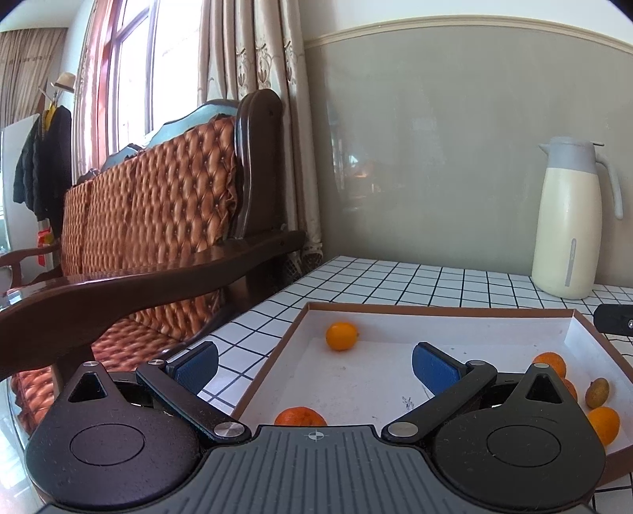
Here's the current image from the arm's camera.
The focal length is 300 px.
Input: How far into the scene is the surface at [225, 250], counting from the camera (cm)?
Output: about 50.5 cm
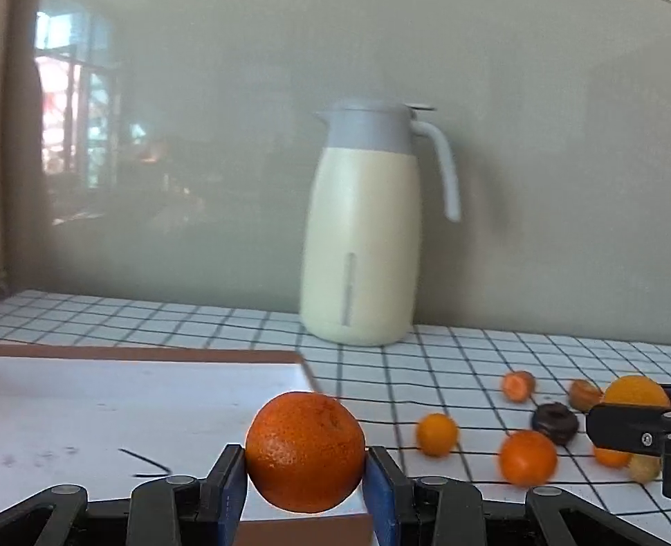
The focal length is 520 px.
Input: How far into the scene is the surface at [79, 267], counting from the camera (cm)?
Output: about 71.4 cm
